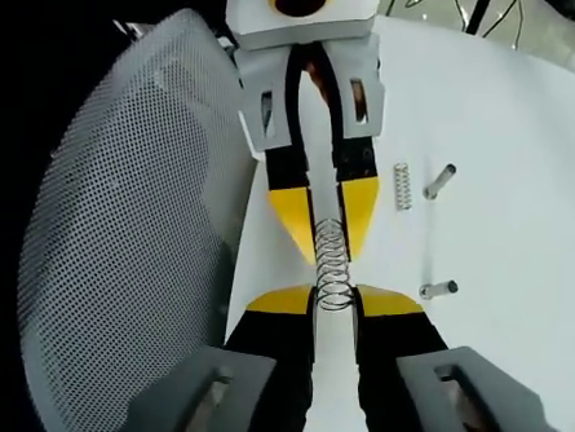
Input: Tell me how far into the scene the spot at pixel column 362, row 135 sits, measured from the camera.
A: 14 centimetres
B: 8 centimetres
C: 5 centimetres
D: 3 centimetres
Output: A
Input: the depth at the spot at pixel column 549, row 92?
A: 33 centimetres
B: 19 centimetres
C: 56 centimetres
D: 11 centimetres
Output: A
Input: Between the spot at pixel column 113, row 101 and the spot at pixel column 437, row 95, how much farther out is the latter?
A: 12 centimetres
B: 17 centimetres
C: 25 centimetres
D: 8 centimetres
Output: B
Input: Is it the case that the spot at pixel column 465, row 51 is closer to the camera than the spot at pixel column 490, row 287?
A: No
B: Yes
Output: A
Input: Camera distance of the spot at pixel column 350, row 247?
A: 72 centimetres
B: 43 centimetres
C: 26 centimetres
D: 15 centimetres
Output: D
